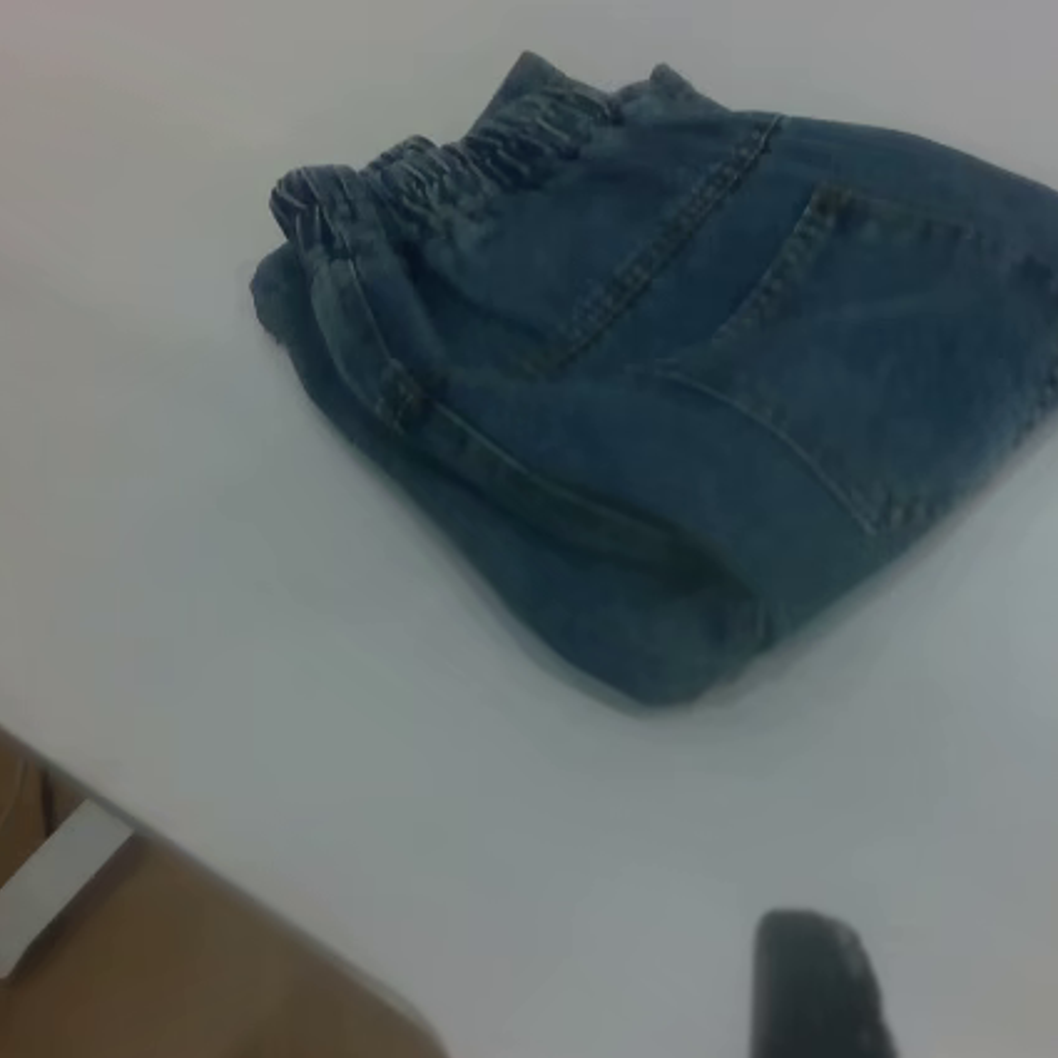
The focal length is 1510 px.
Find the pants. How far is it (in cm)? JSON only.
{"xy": [723, 377], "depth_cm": 49.8}
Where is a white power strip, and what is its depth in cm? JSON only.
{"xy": [48, 889], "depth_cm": 149.5}
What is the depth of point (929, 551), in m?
0.525
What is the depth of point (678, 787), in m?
0.485
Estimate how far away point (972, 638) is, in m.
0.506
